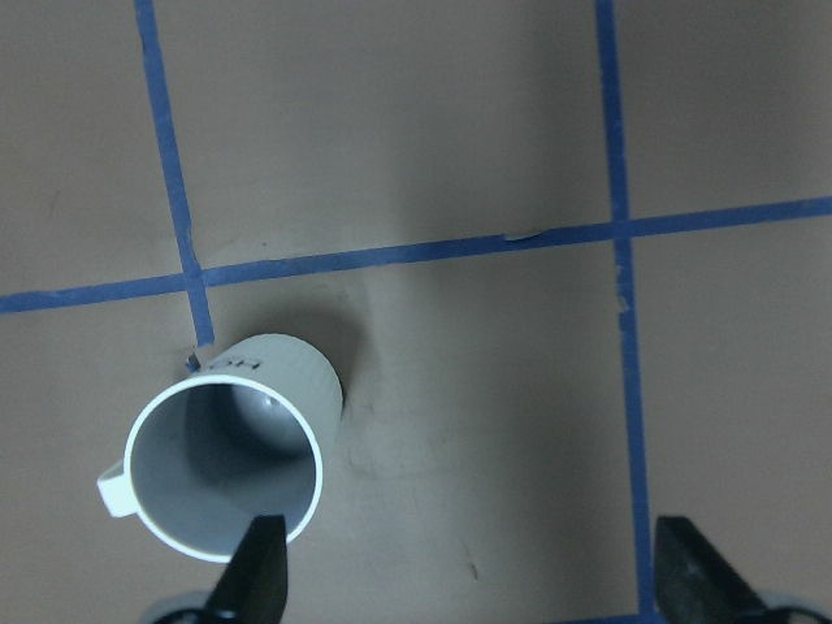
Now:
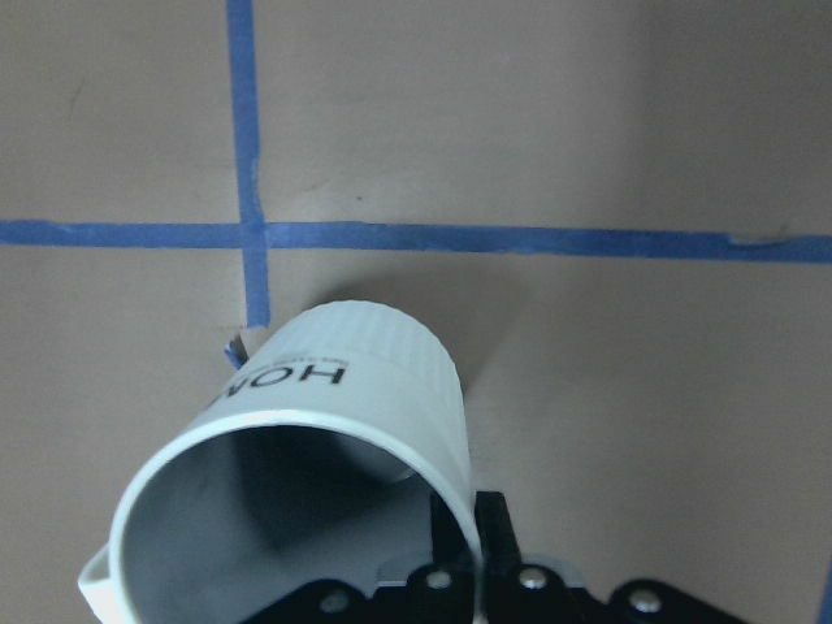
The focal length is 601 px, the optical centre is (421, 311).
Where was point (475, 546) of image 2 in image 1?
on the gripper
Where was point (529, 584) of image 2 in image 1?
on the gripper
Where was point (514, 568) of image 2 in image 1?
on the gripper
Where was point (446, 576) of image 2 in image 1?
on the gripper
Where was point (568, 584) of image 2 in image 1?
on the gripper
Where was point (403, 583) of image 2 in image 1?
on the gripper
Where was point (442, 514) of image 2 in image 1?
on the gripper
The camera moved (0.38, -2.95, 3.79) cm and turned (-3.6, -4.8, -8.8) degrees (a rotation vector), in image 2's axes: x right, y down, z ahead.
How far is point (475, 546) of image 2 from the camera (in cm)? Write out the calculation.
Match in image 1: it moves with the camera, so can't triangulate
Estimated depth ~ 12.7 cm
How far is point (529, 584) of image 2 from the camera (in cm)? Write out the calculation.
Match in image 1: it moves with the camera, so can't triangulate
Estimated depth ~ 11.1 cm
